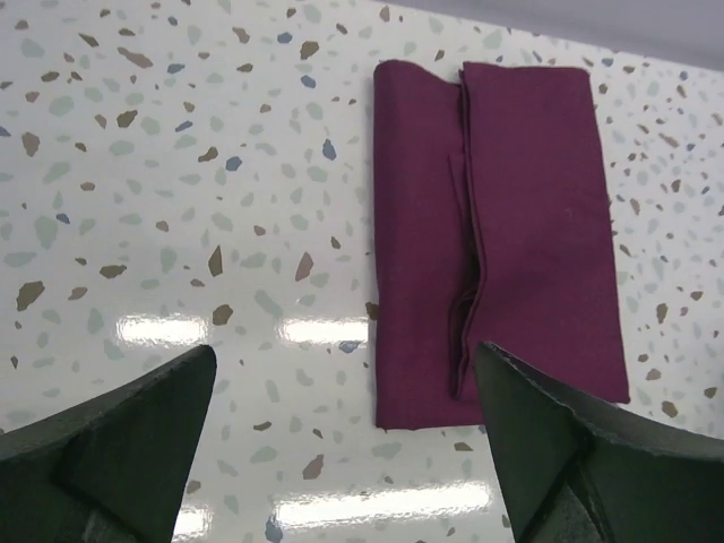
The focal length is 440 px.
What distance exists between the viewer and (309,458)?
35.4cm

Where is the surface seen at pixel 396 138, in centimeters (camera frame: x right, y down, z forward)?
(2.5, -12.5, 40.5)

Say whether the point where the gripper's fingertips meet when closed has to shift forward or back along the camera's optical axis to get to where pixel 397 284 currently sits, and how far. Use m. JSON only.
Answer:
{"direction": "forward", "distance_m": 0.230}

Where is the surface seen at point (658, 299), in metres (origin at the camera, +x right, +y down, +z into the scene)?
(0.320, 0.027, 0.483)

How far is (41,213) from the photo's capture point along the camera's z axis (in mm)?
341

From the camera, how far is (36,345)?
32.1 cm

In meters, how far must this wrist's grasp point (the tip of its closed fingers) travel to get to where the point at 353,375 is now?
0.237

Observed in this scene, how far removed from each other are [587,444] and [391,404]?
1.001 ft

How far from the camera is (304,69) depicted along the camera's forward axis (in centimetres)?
42.6

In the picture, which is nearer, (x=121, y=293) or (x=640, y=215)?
(x=121, y=293)

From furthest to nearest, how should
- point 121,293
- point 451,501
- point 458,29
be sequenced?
point 458,29, point 451,501, point 121,293

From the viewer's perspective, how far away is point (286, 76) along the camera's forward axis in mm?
419

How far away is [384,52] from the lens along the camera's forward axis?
17.94 inches

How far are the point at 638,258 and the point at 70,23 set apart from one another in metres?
0.603

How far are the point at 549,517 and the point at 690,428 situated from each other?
48.7 cm

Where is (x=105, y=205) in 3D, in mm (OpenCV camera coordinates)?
(-214, -57, 354)

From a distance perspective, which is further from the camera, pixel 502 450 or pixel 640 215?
pixel 640 215

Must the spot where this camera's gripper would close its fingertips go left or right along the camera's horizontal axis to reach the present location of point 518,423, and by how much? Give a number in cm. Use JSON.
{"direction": "right", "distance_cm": 4.4}

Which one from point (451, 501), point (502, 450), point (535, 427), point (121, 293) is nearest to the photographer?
point (535, 427)

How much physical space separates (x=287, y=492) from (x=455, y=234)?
25.6 cm

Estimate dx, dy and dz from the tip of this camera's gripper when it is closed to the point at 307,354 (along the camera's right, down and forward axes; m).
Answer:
(-0.044, 0.042, 0.223)

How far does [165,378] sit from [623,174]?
547mm

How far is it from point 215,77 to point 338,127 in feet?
0.394

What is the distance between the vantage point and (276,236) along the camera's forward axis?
0.385 meters

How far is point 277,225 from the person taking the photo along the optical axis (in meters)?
0.388

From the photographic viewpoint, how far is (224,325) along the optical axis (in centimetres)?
35.9

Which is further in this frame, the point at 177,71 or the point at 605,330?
the point at 605,330
